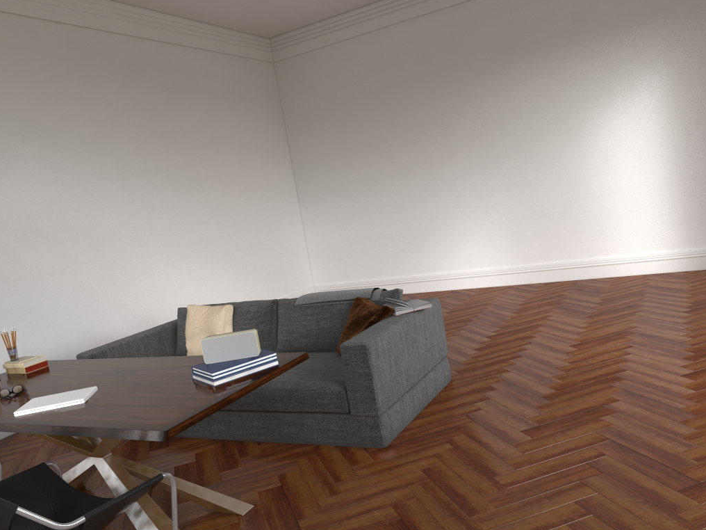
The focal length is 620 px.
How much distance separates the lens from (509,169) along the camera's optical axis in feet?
26.0

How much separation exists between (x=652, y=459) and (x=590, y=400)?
0.87 metres

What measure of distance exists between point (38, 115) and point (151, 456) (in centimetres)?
353

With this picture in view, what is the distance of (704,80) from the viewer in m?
6.77

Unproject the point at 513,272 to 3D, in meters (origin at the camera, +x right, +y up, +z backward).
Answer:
(2.10, -0.10, -8.09)

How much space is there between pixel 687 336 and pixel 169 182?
5.51 metres

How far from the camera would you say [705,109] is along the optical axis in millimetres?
6808

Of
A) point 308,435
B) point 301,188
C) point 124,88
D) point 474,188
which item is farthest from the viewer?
point 301,188

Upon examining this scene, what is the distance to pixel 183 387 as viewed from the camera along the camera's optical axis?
114 inches

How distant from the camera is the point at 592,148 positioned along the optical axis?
7.41m

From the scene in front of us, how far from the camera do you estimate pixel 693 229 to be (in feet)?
23.2

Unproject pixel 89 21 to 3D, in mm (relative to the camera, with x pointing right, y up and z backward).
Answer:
(-2711, 2502, -6400)

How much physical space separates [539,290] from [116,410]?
585cm

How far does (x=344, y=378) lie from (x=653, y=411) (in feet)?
5.97

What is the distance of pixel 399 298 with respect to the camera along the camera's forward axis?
14.8 ft

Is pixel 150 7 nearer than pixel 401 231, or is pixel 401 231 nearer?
pixel 150 7

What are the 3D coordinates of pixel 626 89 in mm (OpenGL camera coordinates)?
(3146, 2018, -7135)

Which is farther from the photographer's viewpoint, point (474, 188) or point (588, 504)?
point (474, 188)

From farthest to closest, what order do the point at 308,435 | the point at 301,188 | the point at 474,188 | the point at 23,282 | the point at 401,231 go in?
the point at 301,188 → the point at 401,231 → the point at 474,188 → the point at 23,282 → the point at 308,435

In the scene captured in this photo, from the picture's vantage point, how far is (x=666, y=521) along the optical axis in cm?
246

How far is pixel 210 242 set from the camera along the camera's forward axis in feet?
25.2

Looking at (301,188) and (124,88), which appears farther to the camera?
(301,188)

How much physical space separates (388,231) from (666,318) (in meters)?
4.25
